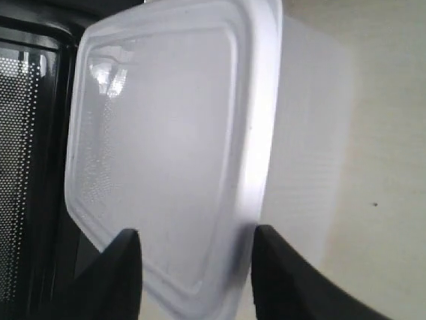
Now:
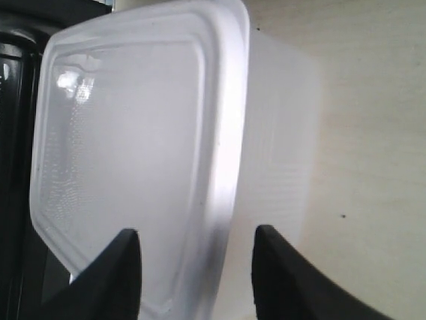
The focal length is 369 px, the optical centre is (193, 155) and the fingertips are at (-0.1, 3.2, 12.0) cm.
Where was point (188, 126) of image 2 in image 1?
[220, 111]
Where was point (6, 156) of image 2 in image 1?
[42, 149]
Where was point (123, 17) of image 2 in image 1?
[156, 7]
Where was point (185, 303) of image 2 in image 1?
[215, 286]
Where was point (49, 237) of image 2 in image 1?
[83, 221]
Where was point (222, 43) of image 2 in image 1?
[255, 29]
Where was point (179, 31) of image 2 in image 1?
[212, 18]
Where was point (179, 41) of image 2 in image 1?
[212, 28]
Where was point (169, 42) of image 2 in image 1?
[202, 29]
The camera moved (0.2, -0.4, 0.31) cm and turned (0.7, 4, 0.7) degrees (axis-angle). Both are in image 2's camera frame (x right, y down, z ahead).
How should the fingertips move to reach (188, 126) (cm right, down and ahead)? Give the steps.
In image 1: (220, 111)
Lens distortion: small
Corrected for the turn = (220, 111) rotated by (-0.7, -4, -0.7) degrees = (194, 116)
Disparity in y = 116 − 126 = -10 px
Pixels from centre = 116 − 155 = -39 px
Depth = (focal length × move down − pixels from centre × move ahead) / disparity = (369 × (-0.4) − (-39) × 0.31) / (-10) = (-147.6 − (-12.09)) / (-10) = -135.51 / (-10) = 13.6 cm
Right of the camera = (x − centre x) × depth / focal length = (188 − 193) × 13.6 / 369 = -0.2 cm
Down from the camera = (y − centre y) × depth / focal length = (126 − 155) × 13.6 / 369 = -1.1 cm
From the fingertips = (right, down, depth) − fingertips = (-0.2, -1.1, 13.6) − (-0.1, 3.2, 12.0) = (-0.1, -4.3, 1.6) cm
Between the fingers? no
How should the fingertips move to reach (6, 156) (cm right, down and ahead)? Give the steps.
In image 1: (42, 149)
Lens distortion: small
Corrected for the turn = (42, 149) rotated by (-0.7, -4, -0.7) degrees = (11, 155)
Disparity in x = 11 − 6 = 5 px, too small to triangulate
Depth ≈ 27.7 cm
Right of the camera = (x − centre x) × depth / focal length = (6 − 193) × 27.7 / 369 = -14.0 cm
Down from the camera = (y − centre y) × depth / focal length = (156 − 155) × 27.7 / 369 = 0.1 cm
From the fingertips = (right, down, depth) − fingertips = (-14.0, 0.1, 27.7) − (-0.1, 3.2, 12.0) = (-13.9, -3.1, 15.7) cm
Between the fingers? no
